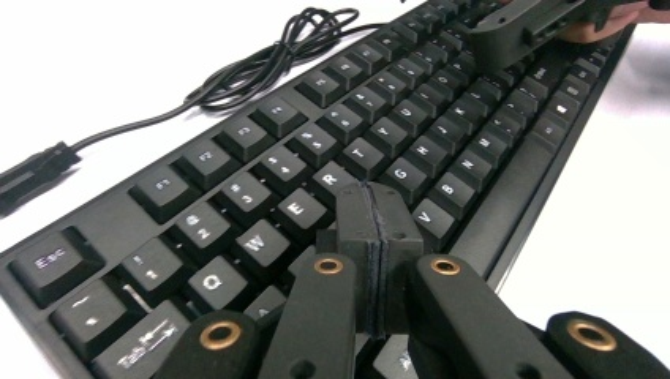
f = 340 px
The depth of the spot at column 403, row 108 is 16 centimeters.
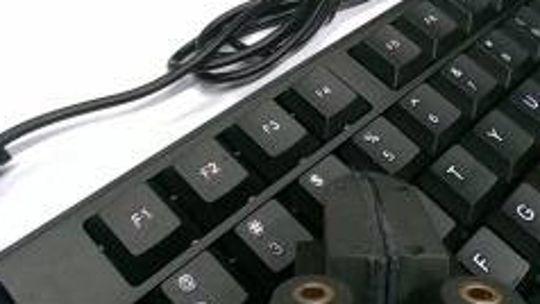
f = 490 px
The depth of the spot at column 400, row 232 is 8 centimeters.
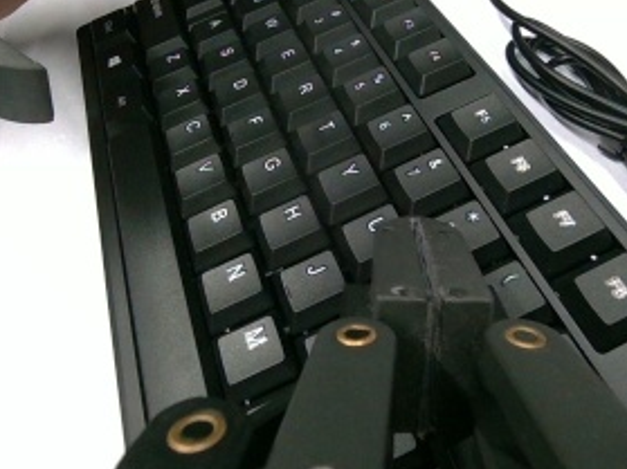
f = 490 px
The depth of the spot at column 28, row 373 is 15 centimeters.
